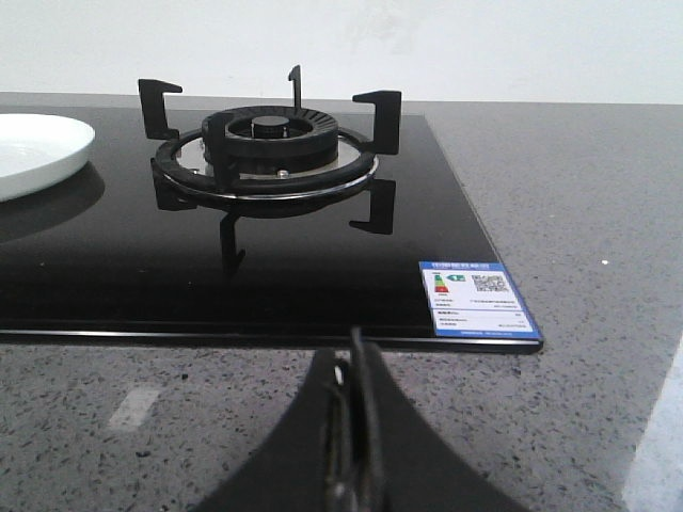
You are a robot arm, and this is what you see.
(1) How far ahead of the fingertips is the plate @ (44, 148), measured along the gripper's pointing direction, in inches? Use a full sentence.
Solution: Ignoring sideways offset, the plate @ (44, 148) is ahead of the fingertips along the tool axis by 13.6 inches.
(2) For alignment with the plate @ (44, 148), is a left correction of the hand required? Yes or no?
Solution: Yes
